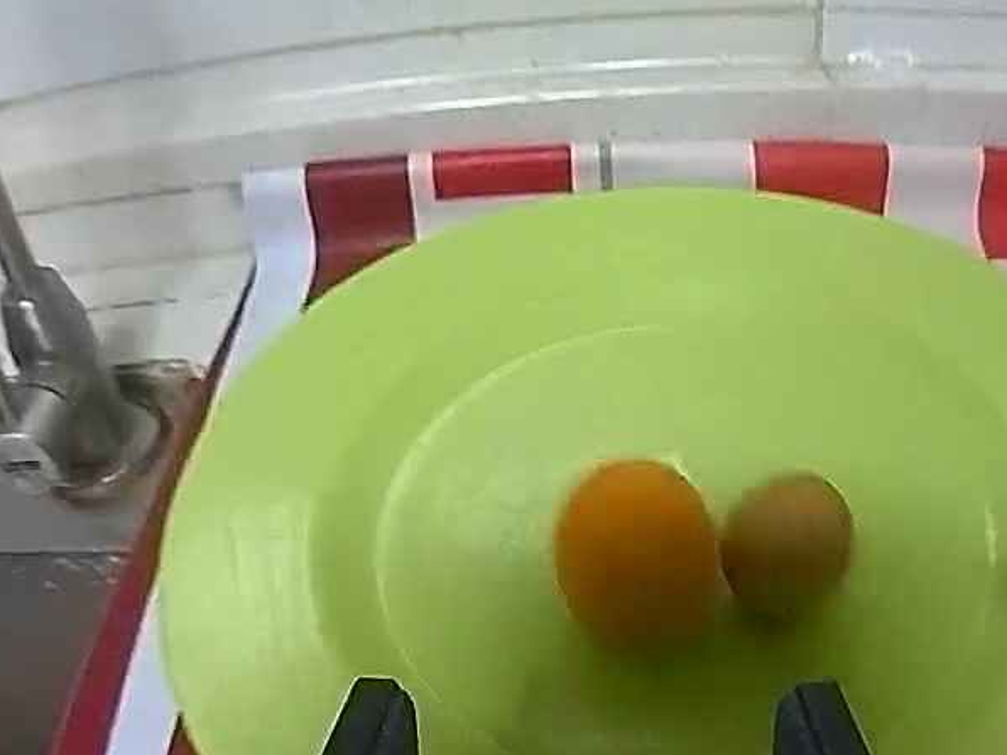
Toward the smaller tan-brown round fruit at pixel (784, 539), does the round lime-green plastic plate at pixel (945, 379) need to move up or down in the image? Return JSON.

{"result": "down"}

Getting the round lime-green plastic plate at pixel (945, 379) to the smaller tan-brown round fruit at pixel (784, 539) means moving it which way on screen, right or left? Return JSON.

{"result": "left"}

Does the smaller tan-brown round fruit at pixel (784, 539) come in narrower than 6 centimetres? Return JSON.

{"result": true}

